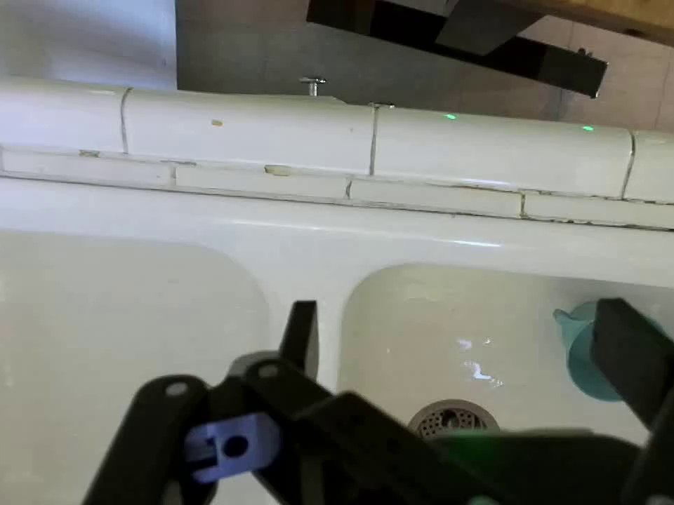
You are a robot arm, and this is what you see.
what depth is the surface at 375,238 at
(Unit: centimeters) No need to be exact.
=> Approx. 33 cm.
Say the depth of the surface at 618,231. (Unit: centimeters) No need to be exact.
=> Approx. 31 cm.
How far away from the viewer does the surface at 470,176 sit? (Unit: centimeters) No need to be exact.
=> Approx. 31 cm.
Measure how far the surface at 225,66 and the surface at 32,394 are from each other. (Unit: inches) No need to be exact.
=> Approx. 17 in.
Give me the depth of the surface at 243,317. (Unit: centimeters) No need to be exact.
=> Approx. 57 cm.
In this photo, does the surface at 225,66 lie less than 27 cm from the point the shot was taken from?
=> No.
